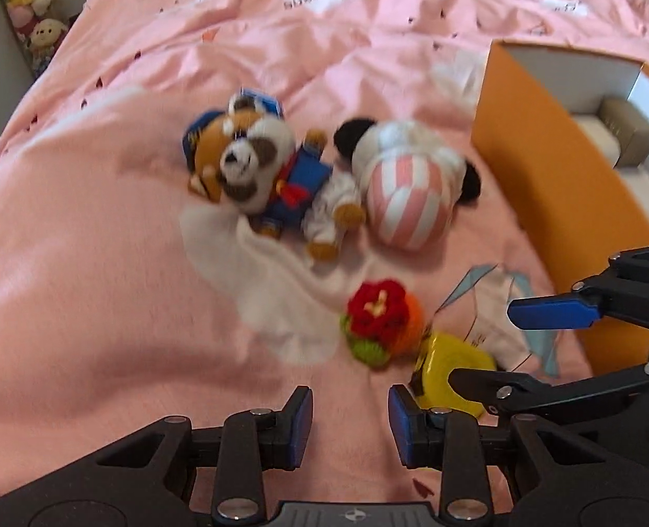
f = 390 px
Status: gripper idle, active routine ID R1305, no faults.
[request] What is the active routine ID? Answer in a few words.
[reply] R1305
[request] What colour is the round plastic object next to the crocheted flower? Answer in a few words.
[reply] Yellow
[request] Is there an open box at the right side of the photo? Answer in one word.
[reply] Yes
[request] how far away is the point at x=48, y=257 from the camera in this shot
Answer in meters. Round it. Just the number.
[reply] 0.14
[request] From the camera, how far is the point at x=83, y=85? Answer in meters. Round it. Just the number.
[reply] 0.40
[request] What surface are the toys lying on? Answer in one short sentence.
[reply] They are lying on a wrinkled pink patterned fabric, like a bedspread.
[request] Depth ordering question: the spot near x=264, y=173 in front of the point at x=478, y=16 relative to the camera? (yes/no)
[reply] Yes.
